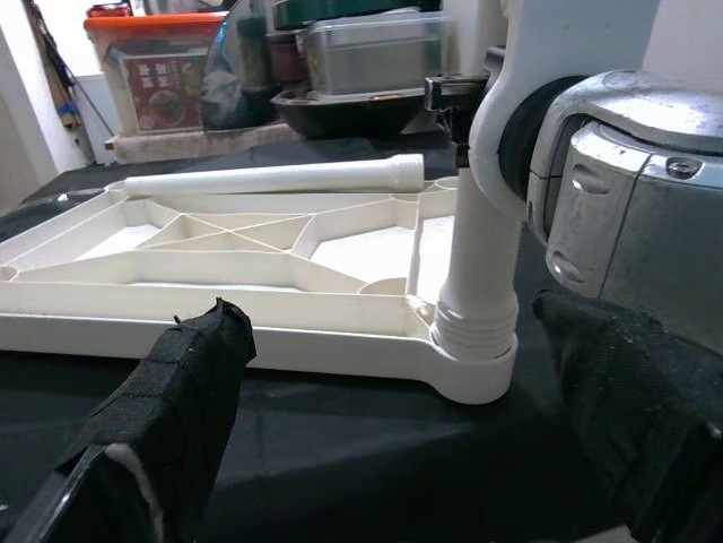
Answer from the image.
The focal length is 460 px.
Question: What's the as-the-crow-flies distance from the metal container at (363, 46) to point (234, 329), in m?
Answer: 0.86 m

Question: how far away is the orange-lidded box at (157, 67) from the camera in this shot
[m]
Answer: 1.08 m

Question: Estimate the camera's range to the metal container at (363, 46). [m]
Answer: 0.84 m

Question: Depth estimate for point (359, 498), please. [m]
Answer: 0.24 m

